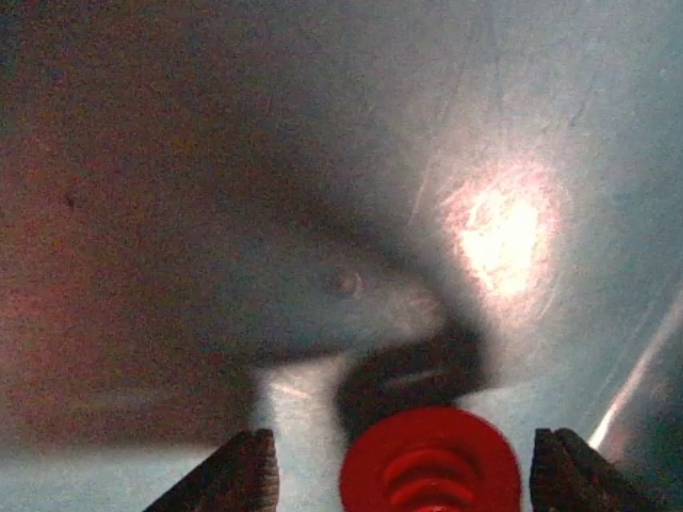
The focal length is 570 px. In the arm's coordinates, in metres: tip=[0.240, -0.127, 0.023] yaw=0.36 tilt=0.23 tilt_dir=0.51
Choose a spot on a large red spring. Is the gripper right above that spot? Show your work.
Large red spring: pixel (432, 499)
Spot straight below the gripper: (402, 455)
Error right in the picture ≈ 0.003 m
Error up in the picture ≈ -0.003 m
Picture right, in the arm's axes = (cos(yaw), sin(yaw)) = (cos(0.36), sin(0.36)) = (0.936, 0.352)
Picture up, in the arm's axes = (-sin(yaw), cos(yaw)) = (-0.352, 0.936)
Move = error right · picture right + error up · picture up = 0.003 · (0.936, 0.352) + (-0.003) · (-0.352, 0.936) = (0.004, -0.002) m
New position = tip + move = (0.240, -0.127) + (0.004, -0.002) = (0.244, -0.129) m
Length of the move = √(0.004² + (-0.002)²) = 0.004 m
Lined up (within 0.02 m)? 0.004 < 0.02, so yes
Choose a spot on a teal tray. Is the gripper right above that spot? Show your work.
Teal tray: pixel (534, 74)
Spot straight below the gripper: (402, 455)
Error right in the picture ≈ 0.021 m
Error up in the picture ≈ 0.059 m
Picture right, in the arm's axes = (cos(yaw), sin(yaw)) = (cos(0.36), sin(0.36)) = (0.936, 0.352)
Picture up, in the arm's axes = (-sin(yaw), cos(yaw)) = (-0.352, 0.936)
Move = error right · picture right + error up · picture up = 0.021 · (0.936, 0.352) + 0.059 · (-0.352, 0.936) = (-0.001, 0.063) m
New position = tip + move = (0.240, -0.127) + (-0.001, 0.063) = (0.239, -0.064) m
Length of the move = √((-0.001)² + 0.063²) = 0.063 m
Lined up (within 0.02 m)? 0.063 ≥ 0.02, so no
